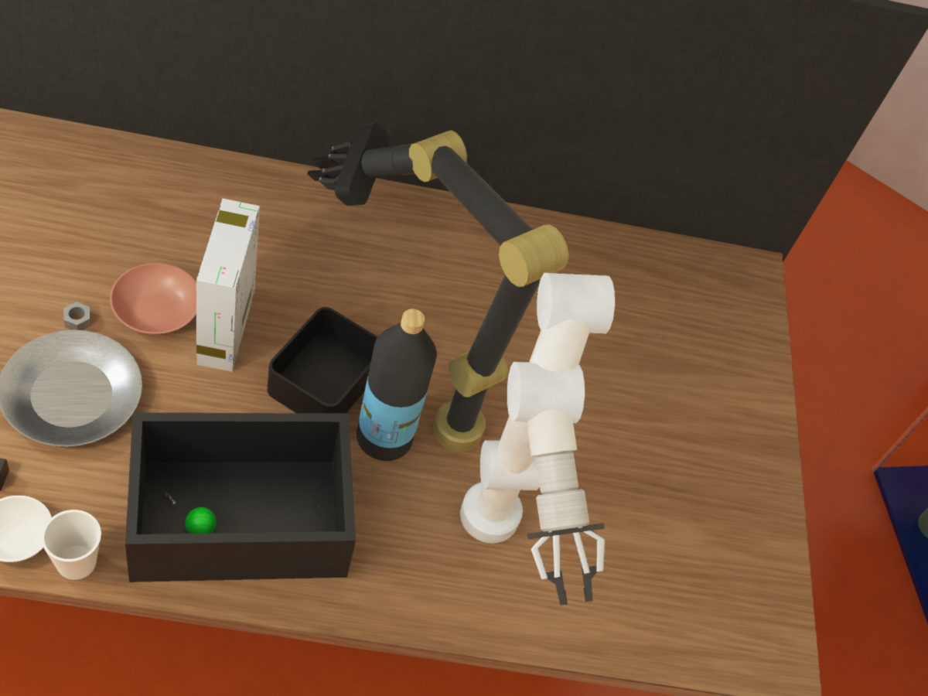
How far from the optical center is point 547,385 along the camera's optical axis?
1374 millimetres

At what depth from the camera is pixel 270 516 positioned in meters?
1.773

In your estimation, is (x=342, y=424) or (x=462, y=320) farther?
(x=462, y=320)

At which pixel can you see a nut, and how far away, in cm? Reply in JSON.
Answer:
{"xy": [76, 311], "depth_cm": 190.7}

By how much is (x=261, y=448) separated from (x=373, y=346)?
254 mm

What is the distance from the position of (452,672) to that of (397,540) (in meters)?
0.796

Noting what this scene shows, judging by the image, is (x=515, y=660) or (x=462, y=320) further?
(x=462, y=320)

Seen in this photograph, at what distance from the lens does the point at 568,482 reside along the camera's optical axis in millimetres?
1374

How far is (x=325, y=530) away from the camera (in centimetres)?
177.6

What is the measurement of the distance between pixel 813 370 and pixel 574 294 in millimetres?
1884

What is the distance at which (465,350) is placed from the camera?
2.007m

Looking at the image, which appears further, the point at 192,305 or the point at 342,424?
the point at 192,305

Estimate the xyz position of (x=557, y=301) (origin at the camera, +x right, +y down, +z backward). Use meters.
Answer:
(0.106, -0.052, -1.383)

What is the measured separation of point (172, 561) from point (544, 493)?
0.561 metres

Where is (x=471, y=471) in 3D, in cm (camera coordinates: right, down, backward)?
(1.1, 18.9, -187.9)

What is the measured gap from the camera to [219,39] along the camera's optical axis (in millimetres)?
1959

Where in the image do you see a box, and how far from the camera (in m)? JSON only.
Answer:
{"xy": [226, 284], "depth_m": 1.731}

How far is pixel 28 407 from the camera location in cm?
180.0

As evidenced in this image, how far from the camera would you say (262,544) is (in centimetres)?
162.9
